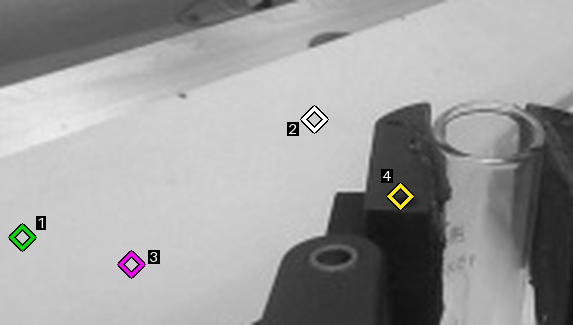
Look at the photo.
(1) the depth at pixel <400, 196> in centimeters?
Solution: That's 8.2 cm.
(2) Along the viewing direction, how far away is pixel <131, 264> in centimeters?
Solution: About 32.0 cm.
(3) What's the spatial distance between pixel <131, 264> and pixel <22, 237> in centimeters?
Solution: ~5.6 cm
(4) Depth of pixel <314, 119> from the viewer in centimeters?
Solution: Roughly 41.1 cm.
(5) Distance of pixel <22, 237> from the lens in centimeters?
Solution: It's 33.5 cm away.
